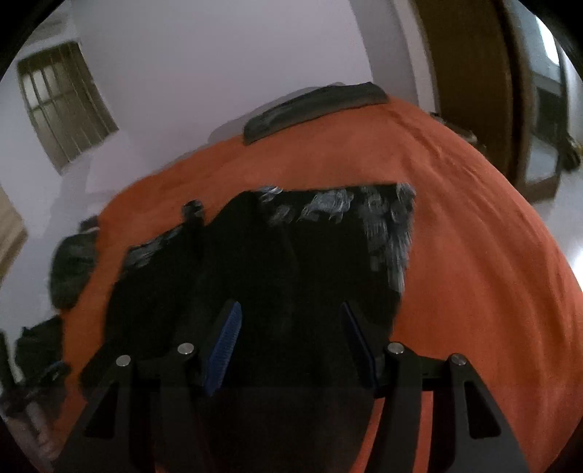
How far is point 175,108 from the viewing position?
3.155ft

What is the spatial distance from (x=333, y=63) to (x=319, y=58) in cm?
8.1

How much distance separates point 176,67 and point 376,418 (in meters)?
1.45

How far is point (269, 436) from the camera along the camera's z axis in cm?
15.6

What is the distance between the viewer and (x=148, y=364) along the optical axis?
6.8cm

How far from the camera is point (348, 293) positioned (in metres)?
0.24

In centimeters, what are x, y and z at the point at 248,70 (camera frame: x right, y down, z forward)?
(-21.2, -89.2, 87.5)

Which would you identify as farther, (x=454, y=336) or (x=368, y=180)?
(x=368, y=180)

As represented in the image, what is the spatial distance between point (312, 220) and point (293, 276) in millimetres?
104

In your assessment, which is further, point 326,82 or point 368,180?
point 326,82

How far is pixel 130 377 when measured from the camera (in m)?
0.06

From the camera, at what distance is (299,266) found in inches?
11.27

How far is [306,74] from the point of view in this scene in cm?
91.1

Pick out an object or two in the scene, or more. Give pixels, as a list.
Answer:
- wooden door (470,72)

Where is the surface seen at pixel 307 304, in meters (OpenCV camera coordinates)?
(0.020, 0.067, 0.248)

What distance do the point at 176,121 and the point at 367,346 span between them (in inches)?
54.17

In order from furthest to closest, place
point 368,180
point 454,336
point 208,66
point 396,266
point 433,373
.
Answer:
point 208,66, point 368,180, point 396,266, point 454,336, point 433,373

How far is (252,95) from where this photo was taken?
980mm
